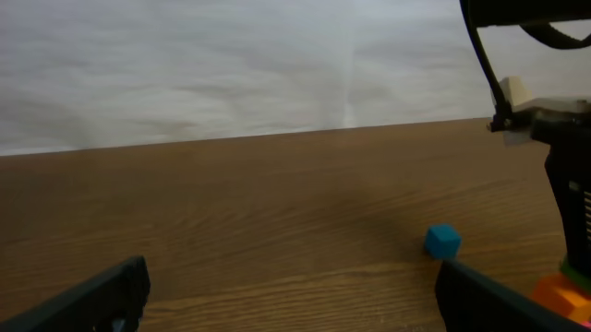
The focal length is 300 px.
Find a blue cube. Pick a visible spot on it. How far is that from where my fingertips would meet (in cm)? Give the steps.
Where the fingertips would meet: at (289, 277), depth ≈ 9.6 cm
Blue cube: at (443, 241), depth ≈ 32.6 cm
Forward = object depth - fingertip depth = 32.6 - 9.6 = 23.0 cm
Right of the fingertips ≈ 16.9 cm
Down from the fingertips ≈ 4.6 cm
Total distance = √(forward² + right² + down²) = √(23.0² + 16.9² + 4.6²) = 28.9 cm
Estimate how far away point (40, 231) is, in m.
0.383
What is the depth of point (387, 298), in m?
0.292
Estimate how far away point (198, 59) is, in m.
0.553
